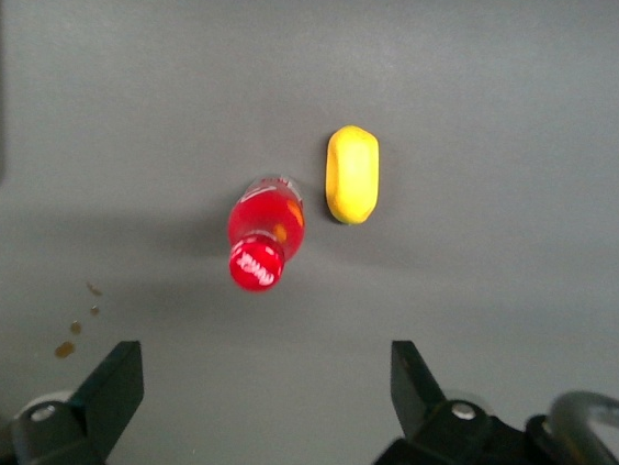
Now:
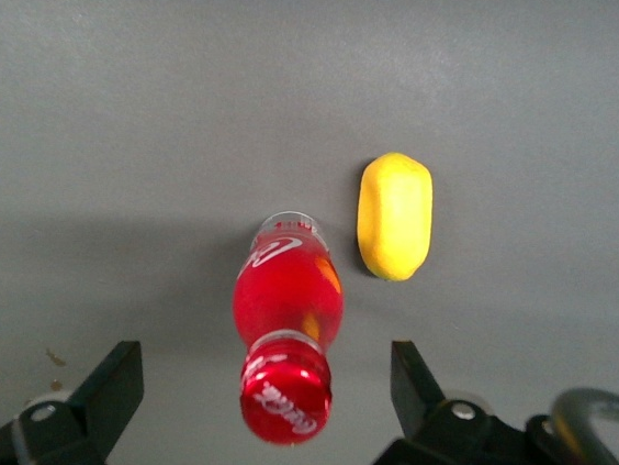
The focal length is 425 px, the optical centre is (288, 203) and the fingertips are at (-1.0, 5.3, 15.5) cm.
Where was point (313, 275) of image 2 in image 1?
[283, 208]
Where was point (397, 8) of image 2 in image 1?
[355, 13]
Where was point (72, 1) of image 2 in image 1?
[103, 10]
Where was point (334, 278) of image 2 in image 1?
[298, 213]
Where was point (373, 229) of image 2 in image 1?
[335, 184]
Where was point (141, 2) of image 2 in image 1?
[156, 10]
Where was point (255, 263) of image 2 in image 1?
[242, 200]
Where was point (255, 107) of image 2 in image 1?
[245, 91]
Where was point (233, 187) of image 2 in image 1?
[229, 154]
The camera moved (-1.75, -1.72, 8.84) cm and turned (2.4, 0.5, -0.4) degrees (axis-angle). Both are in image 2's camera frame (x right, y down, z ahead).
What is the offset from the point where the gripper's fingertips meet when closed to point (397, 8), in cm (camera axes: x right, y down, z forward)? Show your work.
Match in image 1: (355, 13)
Lens distortion: small
Corrected for the turn = (355, 13) rotated by (-2.4, -0.5, 0.4) degrees = (351, 35)
Parallax in x = 351 − 397 = -46 px
Pixels from centre = 351 − 288 = 63 px
Depth = (focal length × move right − pixels from centre × move ahead) / parallax = (425 × (-1.75) − 63 × 8.84) / (-46) = (-743.75 − 556.92) / (-46) = -1300.67 / (-46) = 28.3 cm
Right of the camera ≈ 7.4 cm
Down from the camera ≈ -13.1 cm
Offset = (right, down, depth) − fingertips = (7.4, -13.1, 28.3) − (-1.0, 5.3, 15.5) = (8.4, -18.4, 12.8) cm
Between the fingers? no
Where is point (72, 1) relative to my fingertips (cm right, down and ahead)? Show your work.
Match in image 1: (103, 10)
Lens distortion: small
Corrected for the turn = (103, 10) rotated by (-2.4, -0.5, 0.4) degrees = (103, 29)
Parallax in x = 103 − 72 = 31 px
Pixels from centre = 103 − 288 = -185 px
Depth = (focal length × move right − pixels from centre × move ahead) / parallax = (425 × (-1.75) − (-185) × 8.84) / 31 = (-743.75 − (-1635.4)) / 31 = 891.65 / 31 = 28.8 cm
Right of the camera ≈ -14.8 cm
Down from the camera ≈ -13.9 cm
Offset = (right, down, depth) − fingertips = (-14.8, -13.9, 28.8) − (-1.0, 5.3, 15.5) = (-13.8, -19.2, 13.3) cm
Between the fingers? no
